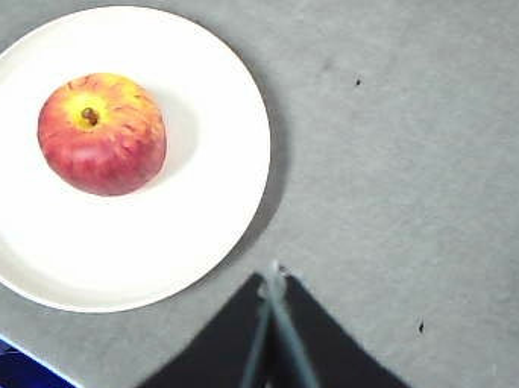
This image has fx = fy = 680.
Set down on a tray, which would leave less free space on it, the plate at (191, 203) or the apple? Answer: the plate
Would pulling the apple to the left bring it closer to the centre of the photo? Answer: no
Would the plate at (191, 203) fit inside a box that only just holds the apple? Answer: no
